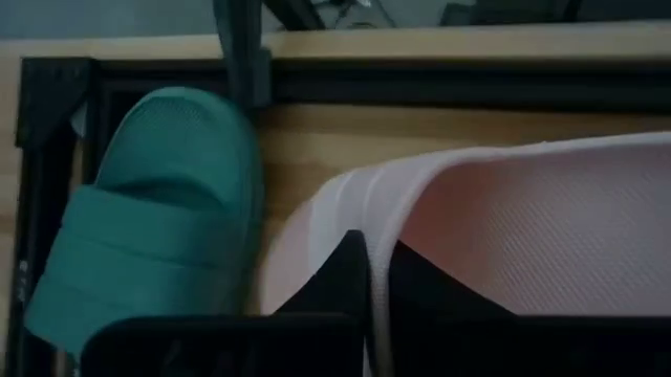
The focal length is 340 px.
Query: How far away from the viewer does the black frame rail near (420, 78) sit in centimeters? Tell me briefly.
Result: Roughly 17.0 cm.
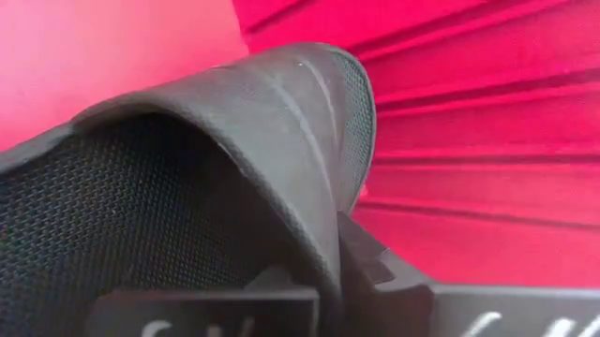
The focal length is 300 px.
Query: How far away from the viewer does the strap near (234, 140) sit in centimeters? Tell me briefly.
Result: Roughly 6.7 cm.
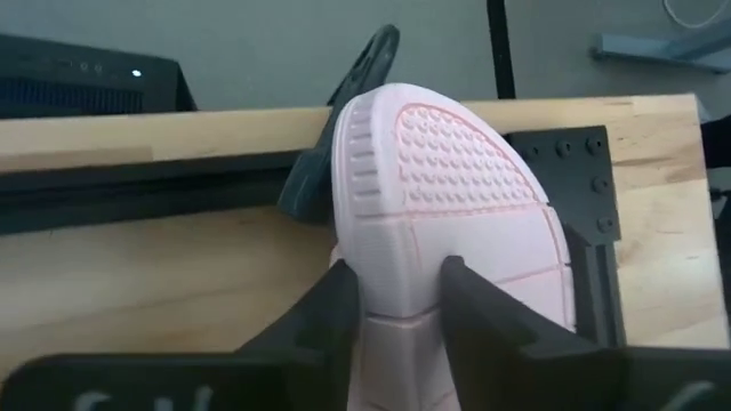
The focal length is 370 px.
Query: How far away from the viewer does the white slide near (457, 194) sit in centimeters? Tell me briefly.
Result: Roughly 11.4 cm.
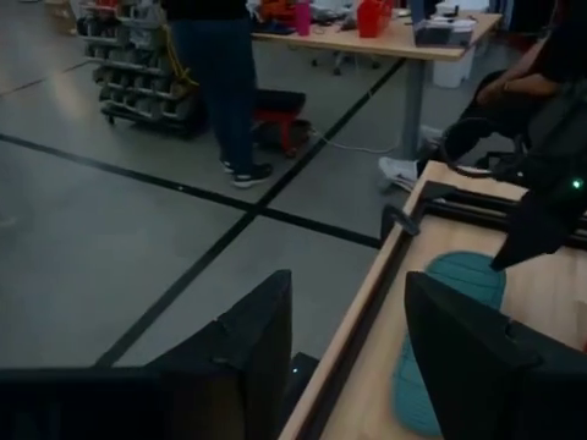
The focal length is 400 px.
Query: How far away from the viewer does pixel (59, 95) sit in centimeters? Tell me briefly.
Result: Roughly 375.7 cm.
